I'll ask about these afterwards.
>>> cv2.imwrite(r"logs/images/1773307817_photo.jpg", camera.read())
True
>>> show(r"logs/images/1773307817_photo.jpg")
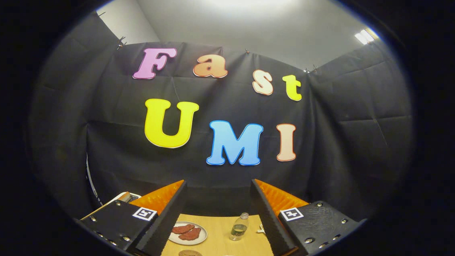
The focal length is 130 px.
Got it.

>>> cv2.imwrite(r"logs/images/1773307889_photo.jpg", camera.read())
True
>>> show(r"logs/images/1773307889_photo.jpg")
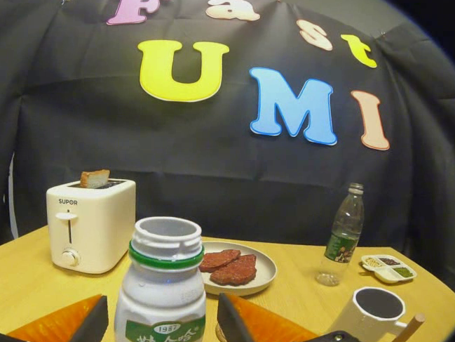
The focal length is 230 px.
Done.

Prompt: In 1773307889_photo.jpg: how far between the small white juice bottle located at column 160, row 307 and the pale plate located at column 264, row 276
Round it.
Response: 14 in

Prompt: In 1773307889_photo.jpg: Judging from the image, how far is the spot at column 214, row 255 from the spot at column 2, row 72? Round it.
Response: 39 in

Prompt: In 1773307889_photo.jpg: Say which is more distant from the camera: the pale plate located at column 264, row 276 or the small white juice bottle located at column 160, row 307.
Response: the pale plate

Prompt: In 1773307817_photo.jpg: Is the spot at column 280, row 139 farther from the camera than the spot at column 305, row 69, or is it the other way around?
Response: the spot at column 305, row 69

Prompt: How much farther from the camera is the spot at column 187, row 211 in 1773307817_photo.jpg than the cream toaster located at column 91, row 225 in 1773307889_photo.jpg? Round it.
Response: 14 in

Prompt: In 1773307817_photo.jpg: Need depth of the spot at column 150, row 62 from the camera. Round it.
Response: 28 in

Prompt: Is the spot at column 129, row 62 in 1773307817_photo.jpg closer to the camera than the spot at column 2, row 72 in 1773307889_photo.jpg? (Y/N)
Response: N

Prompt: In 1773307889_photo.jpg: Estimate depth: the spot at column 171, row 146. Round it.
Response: 28 in

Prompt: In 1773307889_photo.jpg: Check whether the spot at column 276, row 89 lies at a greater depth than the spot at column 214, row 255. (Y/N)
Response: Y

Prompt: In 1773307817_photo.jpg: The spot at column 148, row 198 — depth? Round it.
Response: 3 in

